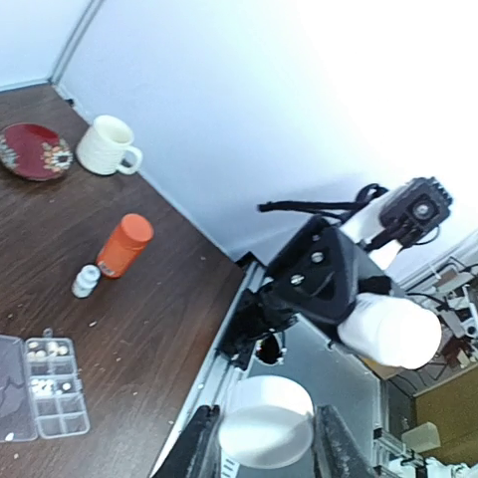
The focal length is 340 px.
### Is the claim 'the white cap at (266, 435) is nearer the camera than the tiny white bottle at (85, 282)' true?
yes

### If the white cap at (266, 435) were exchanged with the orange bottle at (123, 246), would the white cap at (266, 435) have to travel leftward in the camera's view?
yes

### In a horizontally mirrored copy of this shot, the white cap at (266, 435) sits on which side of the tiny white bottle at (85, 282), right or left?
left

### Assuming identical actual sizes, which would cover fewer pixels: the white cap at (266, 435) or the pills at (55, 348)?
the pills

